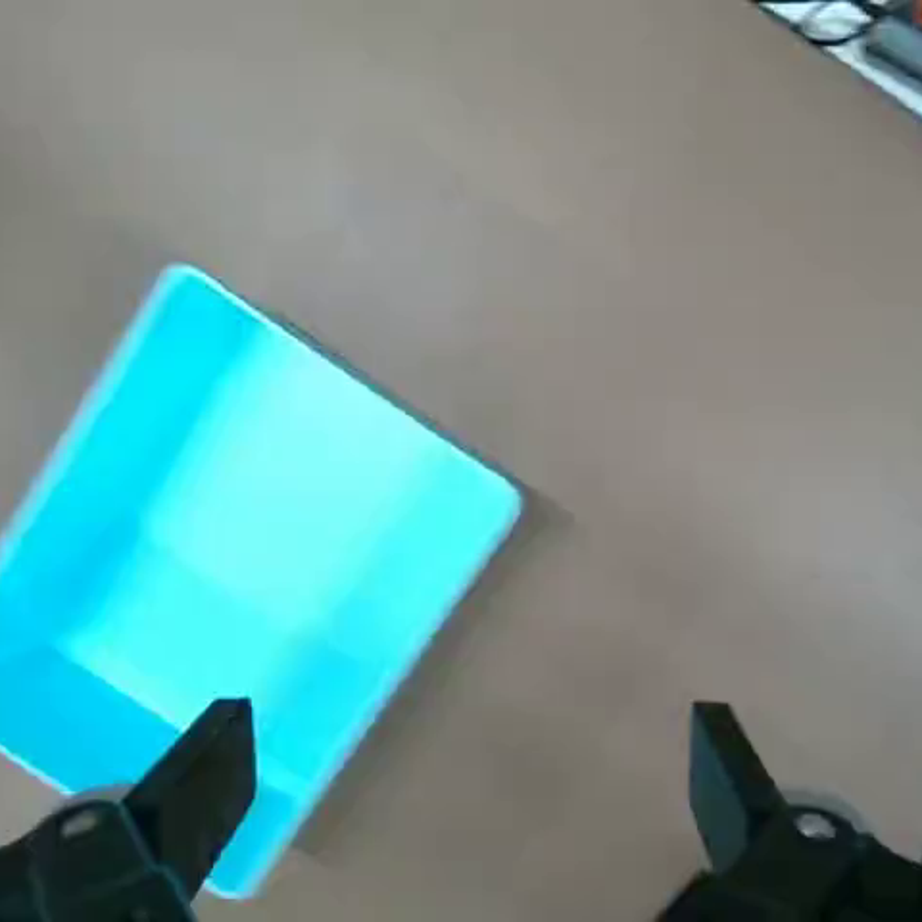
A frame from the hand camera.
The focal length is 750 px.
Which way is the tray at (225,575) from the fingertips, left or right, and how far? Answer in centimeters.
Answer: 21.2 cm to the left.
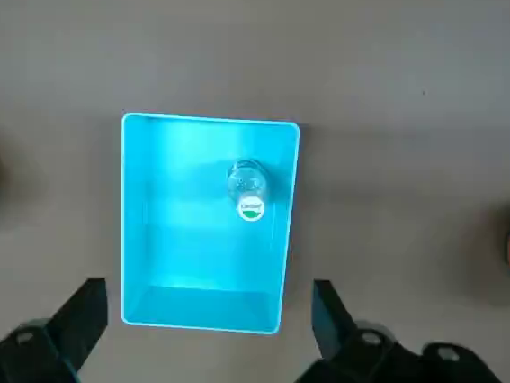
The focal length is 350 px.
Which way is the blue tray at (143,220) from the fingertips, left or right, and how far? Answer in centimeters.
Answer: 14.3 cm to the left.
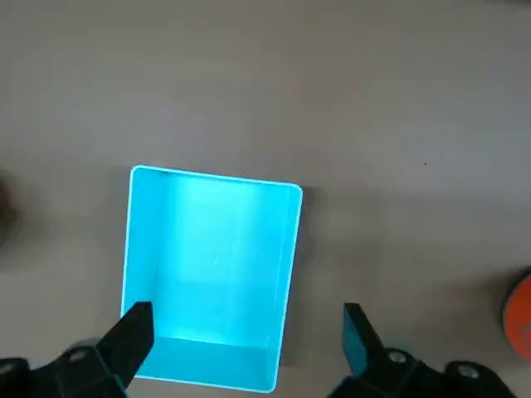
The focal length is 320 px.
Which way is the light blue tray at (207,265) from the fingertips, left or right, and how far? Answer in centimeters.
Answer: 10.2 cm to the left.
